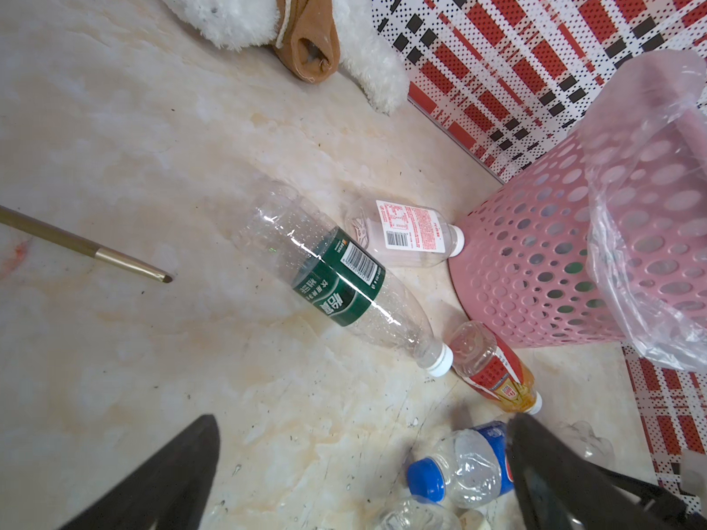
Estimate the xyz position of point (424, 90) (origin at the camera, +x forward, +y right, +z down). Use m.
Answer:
(0.548, 0.133, -0.305)

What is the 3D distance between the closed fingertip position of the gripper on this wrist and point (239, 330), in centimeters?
16.6

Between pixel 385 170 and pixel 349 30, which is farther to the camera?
pixel 385 170

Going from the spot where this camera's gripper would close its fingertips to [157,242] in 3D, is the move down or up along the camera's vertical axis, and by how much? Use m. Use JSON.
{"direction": "up", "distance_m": 0.065}

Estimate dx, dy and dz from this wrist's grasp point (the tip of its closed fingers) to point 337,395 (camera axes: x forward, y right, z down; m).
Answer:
(0.164, -0.016, 0.056)

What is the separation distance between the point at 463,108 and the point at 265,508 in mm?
622

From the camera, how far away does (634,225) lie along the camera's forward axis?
231 mm

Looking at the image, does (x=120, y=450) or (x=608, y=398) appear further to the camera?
(x=608, y=398)

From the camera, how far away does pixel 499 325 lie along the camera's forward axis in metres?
0.362

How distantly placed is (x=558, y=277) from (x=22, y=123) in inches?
17.43

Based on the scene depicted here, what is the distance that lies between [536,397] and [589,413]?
257 mm

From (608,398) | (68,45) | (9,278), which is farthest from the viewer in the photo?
(608,398)

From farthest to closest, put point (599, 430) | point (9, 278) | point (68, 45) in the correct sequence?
point (599, 430)
point (68, 45)
point (9, 278)

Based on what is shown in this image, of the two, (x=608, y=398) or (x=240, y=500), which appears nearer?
(x=240, y=500)

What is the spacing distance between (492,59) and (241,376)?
1.864 ft

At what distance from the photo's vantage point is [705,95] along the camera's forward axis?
1.486 feet

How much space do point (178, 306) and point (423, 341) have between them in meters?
0.201

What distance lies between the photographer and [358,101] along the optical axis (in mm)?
419

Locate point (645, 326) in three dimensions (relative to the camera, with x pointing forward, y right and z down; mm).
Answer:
(240, 243, 48)

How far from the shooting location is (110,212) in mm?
214

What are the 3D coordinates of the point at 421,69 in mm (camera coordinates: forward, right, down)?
(519, 121, -324)

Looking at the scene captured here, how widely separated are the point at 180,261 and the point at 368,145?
27.3 centimetres

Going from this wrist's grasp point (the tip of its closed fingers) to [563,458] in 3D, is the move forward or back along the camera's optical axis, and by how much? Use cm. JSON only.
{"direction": "back", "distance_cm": 2.4}

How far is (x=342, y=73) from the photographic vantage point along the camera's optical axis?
420mm

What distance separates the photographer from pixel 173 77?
0.276m

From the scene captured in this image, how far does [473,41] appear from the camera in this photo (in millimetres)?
468

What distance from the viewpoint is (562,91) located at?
0.498 m
